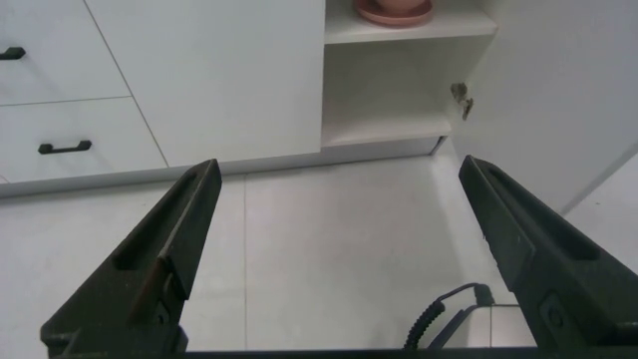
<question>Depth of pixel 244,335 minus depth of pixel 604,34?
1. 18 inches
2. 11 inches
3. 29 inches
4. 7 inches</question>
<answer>4. 7 inches</answer>
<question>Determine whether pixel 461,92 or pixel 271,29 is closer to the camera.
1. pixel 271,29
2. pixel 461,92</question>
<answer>1. pixel 271,29</answer>
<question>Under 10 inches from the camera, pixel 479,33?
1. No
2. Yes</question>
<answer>1. No</answer>
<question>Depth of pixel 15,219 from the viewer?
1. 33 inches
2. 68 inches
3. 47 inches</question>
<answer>1. 33 inches</answer>
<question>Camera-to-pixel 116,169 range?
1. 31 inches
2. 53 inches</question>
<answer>1. 31 inches</answer>
